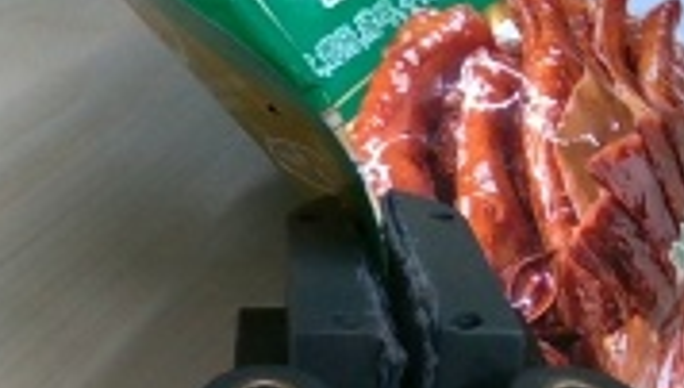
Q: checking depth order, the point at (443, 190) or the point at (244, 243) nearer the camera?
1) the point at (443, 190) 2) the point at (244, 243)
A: 1)
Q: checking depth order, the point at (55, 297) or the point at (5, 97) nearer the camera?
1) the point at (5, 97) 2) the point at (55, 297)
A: 2)
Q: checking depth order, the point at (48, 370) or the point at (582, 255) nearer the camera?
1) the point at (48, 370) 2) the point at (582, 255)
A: 2)
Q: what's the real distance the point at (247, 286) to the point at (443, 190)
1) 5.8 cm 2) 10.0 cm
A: 1)
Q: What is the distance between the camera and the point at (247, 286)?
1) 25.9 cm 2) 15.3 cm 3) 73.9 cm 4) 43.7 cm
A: 2)
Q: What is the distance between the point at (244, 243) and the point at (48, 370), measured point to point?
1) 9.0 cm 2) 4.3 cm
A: 2)
